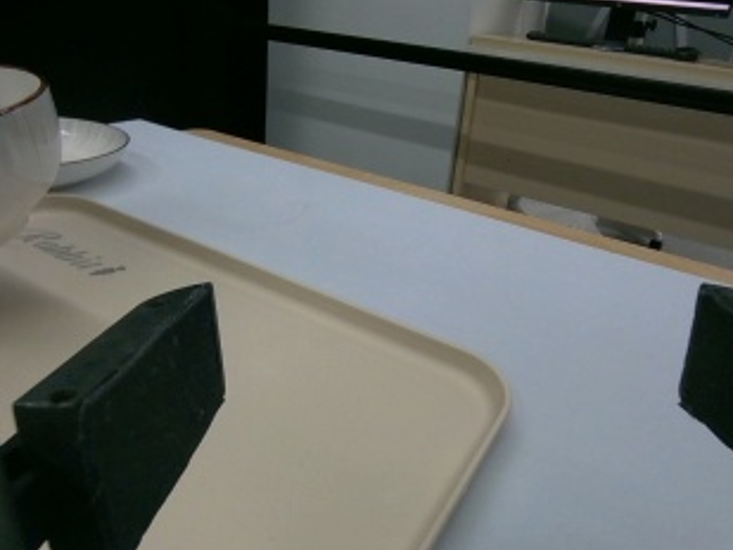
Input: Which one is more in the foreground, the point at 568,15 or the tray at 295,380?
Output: the tray at 295,380
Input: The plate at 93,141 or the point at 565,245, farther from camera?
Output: the plate at 93,141
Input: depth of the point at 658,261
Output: 47.6 centimetres
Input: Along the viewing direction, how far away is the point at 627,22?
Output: 146.5 centimetres
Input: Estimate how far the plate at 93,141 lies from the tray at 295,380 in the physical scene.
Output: 41.3 centimetres
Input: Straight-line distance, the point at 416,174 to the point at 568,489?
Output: 146.9 centimetres
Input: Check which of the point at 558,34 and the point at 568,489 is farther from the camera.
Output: the point at 558,34
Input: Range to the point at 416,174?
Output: 160.9 centimetres
